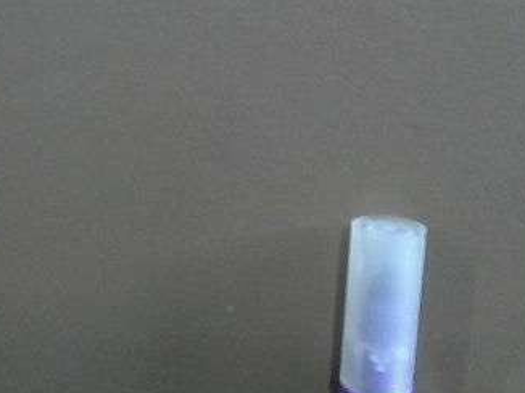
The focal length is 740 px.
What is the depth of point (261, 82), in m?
0.158
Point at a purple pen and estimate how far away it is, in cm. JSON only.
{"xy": [385, 244], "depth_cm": 15.3}
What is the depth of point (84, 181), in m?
0.160
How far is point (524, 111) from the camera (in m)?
0.159
